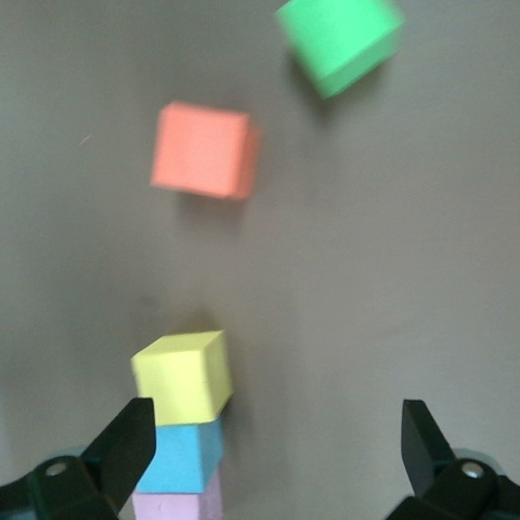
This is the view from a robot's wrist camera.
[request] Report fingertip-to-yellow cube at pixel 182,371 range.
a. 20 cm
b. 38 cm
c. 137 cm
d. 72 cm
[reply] a
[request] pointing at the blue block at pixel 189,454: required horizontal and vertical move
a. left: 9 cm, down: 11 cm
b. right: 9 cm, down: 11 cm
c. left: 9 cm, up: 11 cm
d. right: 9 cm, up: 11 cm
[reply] a
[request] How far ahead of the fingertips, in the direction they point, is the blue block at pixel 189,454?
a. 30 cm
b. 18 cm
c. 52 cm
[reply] b
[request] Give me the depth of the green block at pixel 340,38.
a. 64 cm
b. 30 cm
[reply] b
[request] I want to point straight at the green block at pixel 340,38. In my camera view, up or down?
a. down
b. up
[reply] b
